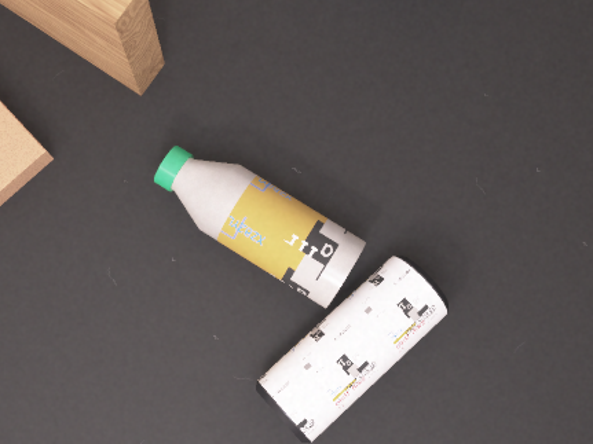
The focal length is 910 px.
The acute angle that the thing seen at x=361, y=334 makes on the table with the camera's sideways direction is 42 deg.
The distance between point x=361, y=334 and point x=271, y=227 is 9 centimeters.
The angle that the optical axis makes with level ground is 80 deg.
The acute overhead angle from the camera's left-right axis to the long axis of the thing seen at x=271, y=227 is 32 deg.
